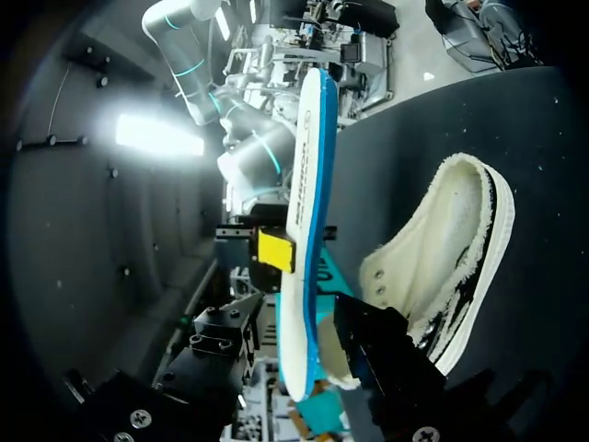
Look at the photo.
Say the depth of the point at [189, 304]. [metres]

About 3.66 meters.

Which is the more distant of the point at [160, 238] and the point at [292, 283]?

The point at [160, 238], I'd say.

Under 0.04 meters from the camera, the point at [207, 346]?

Nope.

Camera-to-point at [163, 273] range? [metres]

The camera is 3.28 meters from the point at [163, 273].

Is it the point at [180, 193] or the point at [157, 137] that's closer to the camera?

The point at [157, 137], it seems.

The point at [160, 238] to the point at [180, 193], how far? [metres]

Somewhere around 1.15 meters.

